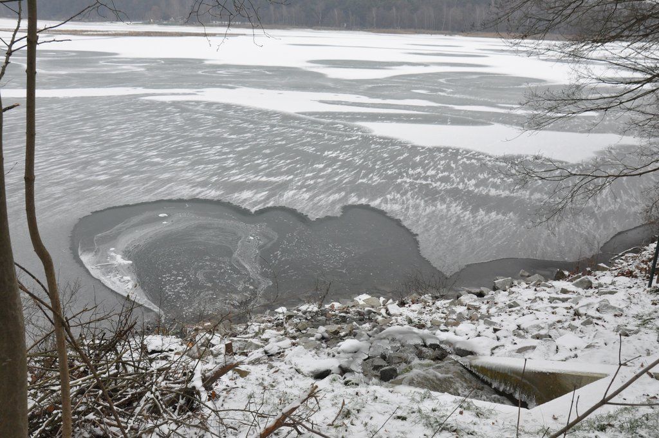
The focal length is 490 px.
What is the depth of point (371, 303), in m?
6.883
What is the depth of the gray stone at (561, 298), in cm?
632.8
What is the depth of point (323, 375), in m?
4.156
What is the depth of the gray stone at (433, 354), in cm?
475.8
